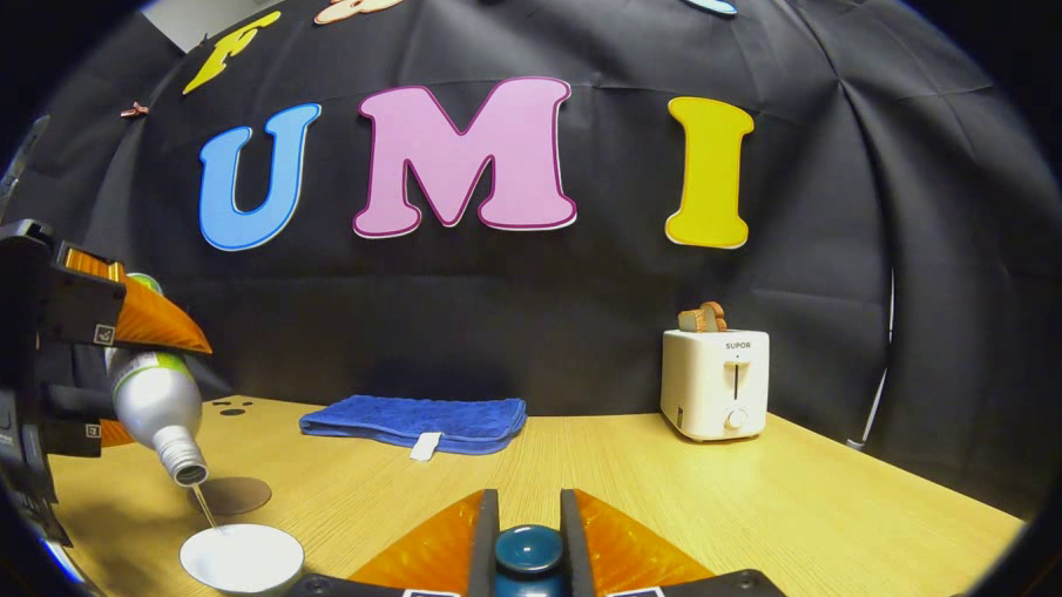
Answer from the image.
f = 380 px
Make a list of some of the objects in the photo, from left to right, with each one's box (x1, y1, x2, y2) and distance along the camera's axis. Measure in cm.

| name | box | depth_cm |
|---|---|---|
| blue letter | [199, 103, 320, 251] | 54.5 |
| blue towel | [299, 395, 527, 455] | 53.1 |
| pink letter | [353, 77, 576, 238] | 53.0 |
| white toaster | [661, 330, 770, 441] | 44.5 |
| yellow letter | [665, 96, 753, 249] | 50.0 |

